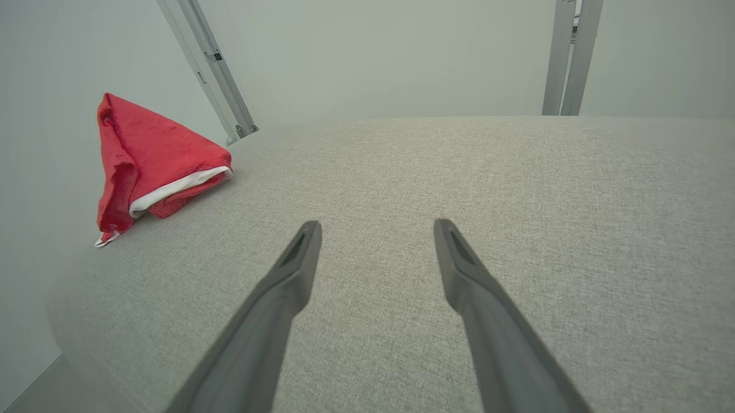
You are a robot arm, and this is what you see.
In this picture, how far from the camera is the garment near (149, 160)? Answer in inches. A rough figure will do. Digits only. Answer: 14
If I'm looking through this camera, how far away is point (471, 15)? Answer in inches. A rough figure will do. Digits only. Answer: 23
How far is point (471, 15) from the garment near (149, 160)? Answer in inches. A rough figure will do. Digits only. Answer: 26
